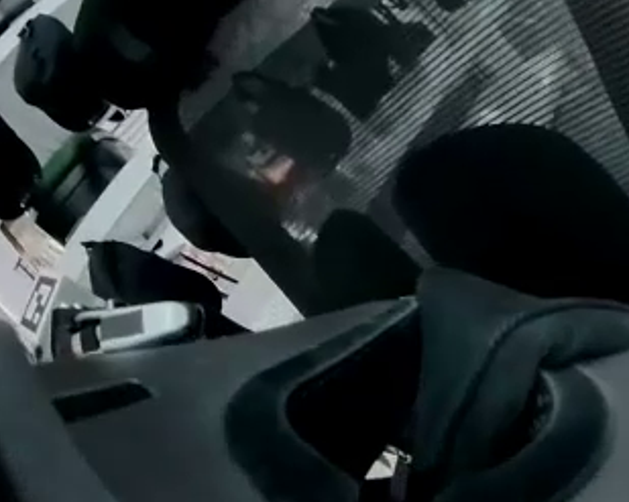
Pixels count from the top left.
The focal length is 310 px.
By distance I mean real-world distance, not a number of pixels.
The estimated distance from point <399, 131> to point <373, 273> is 14.7 centimetres.
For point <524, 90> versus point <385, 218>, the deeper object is point <385, 218>.
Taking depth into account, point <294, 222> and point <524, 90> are 24.6 centimetres apart.
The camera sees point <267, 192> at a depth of 32.1 centimetres.
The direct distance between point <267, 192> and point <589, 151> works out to 28.4 centimetres.
